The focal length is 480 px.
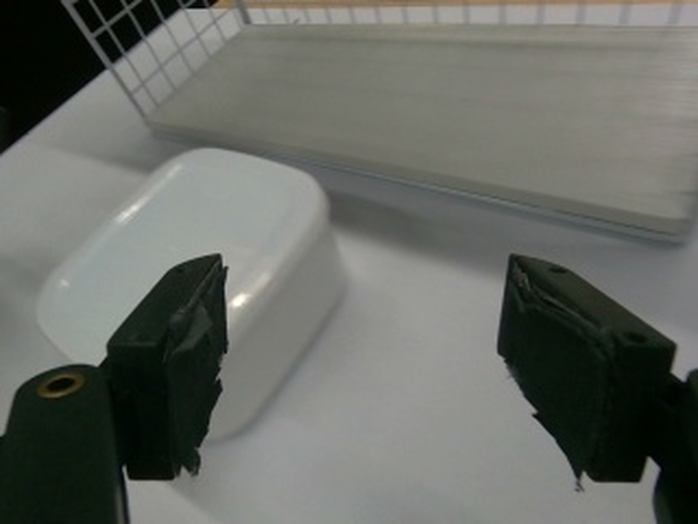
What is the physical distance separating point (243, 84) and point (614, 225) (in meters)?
0.300

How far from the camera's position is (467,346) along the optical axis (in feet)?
0.718

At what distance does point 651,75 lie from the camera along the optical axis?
0.272 metres

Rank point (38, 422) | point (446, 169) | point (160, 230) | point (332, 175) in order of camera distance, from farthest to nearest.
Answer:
point (332, 175) → point (446, 169) → point (160, 230) → point (38, 422)

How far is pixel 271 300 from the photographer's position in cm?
19.2

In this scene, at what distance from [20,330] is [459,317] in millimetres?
280

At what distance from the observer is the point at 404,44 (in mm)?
359

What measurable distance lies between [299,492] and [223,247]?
4.31 inches

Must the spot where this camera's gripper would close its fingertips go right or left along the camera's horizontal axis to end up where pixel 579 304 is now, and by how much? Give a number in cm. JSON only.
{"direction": "right", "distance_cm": 3.4}

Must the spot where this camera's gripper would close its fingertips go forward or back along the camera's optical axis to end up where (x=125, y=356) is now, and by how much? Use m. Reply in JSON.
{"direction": "back", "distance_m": 0.047}

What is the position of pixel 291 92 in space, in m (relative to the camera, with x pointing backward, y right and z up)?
(-0.363, -0.045, 0.130)

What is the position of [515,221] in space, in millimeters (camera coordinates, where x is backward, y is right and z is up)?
(-252, 87, 21)

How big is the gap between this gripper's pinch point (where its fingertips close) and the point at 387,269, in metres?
0.144

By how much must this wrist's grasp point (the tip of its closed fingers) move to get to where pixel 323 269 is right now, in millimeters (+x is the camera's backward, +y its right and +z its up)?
(-113, -15, 3)

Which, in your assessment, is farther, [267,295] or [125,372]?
[267,295]

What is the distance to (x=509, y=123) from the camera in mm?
277

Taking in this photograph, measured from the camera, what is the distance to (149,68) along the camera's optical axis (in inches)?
19.26

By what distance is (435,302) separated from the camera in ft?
0.775

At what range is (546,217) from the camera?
0.248m

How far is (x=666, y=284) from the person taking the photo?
0.695ft

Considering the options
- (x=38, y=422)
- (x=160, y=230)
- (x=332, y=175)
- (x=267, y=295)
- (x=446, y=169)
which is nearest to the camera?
(x=38, y=422)

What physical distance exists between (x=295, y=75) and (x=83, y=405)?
360 millimetres

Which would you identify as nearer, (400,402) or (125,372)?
(125,372)

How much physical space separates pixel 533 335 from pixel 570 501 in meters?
0.124

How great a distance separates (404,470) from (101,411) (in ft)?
0.523

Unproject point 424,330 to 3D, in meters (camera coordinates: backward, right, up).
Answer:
(-0.228, 0.036, -0.033)
